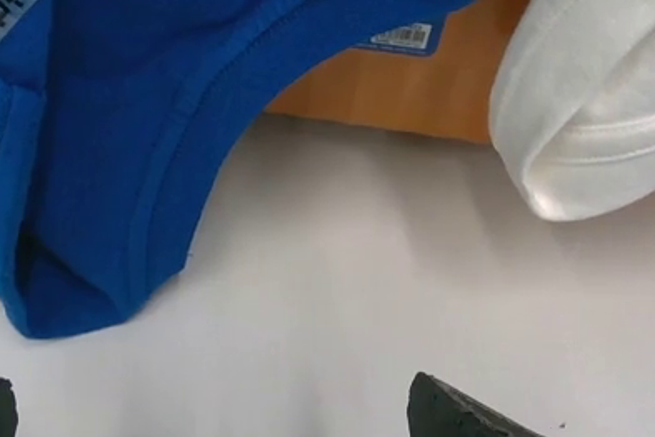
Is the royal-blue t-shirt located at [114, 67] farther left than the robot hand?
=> yes
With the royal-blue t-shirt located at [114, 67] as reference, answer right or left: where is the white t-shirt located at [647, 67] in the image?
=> right
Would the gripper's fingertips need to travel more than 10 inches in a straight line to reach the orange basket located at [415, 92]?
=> no
